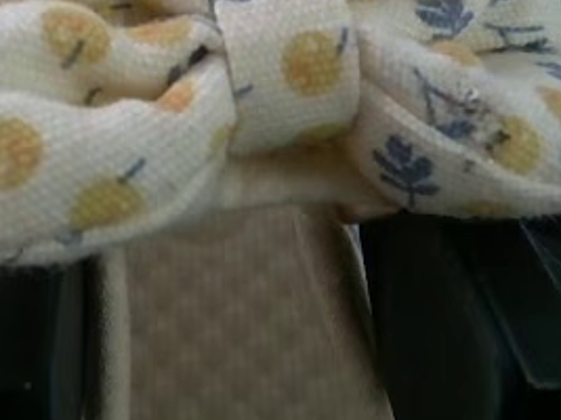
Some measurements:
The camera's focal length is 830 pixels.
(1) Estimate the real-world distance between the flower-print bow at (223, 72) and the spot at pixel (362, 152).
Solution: 0.5 in
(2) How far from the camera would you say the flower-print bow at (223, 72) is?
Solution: 2.4 in
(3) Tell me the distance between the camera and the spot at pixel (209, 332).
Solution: 4.1 in
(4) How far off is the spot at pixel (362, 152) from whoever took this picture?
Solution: 2.7 in
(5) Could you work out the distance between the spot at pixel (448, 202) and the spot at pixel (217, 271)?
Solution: 1.7 in
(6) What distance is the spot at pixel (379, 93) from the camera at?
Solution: 2.6 in
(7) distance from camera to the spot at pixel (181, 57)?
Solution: 2.4 in
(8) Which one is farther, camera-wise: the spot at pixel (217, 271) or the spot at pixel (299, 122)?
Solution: The spot at pixel (217, 271)
